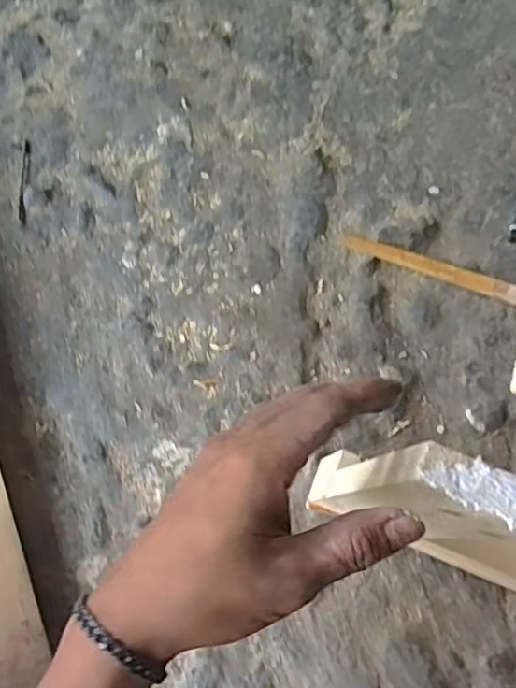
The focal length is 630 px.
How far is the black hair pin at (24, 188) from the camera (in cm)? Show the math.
Edges: (27, 139), (20, 226)
Real size ≈ 7.9 cm
Apparent size = √((27 - 20)² + (226 - 139)²) = 87 px
Depth = focal length × real size / apparent size = 630 × 7.9 / 87 = 57.2 cm
